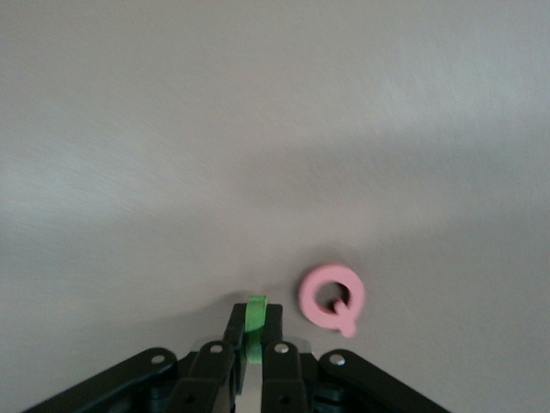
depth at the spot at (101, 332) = 17.1 cm
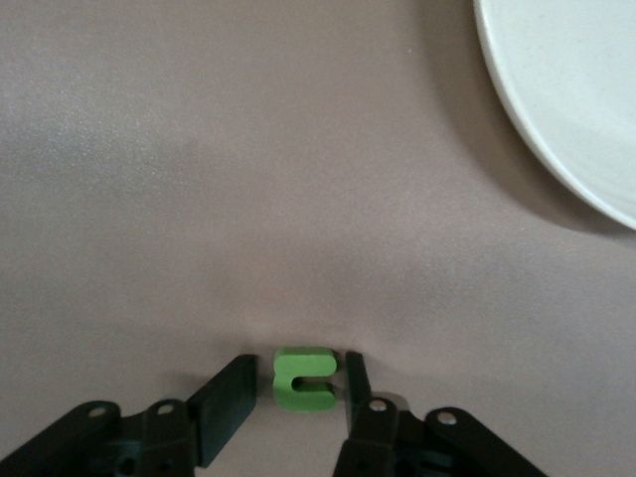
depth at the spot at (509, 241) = 15.6 cm
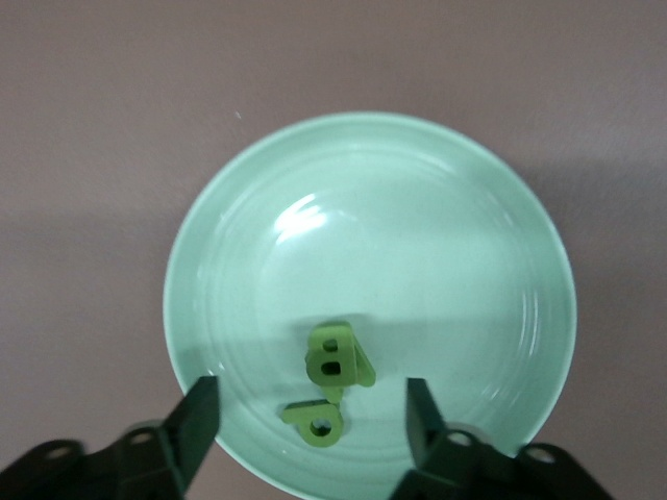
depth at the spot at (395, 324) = 21.6 cm
